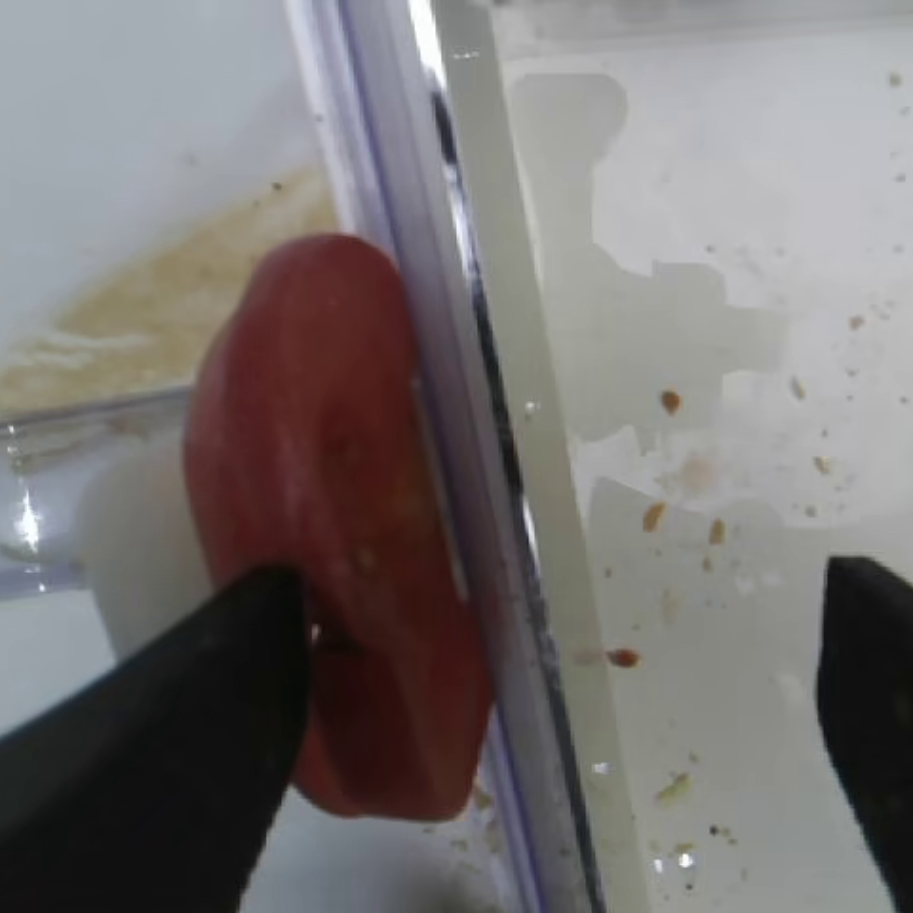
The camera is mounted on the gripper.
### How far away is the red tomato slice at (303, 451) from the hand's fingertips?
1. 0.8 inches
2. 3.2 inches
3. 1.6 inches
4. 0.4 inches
3

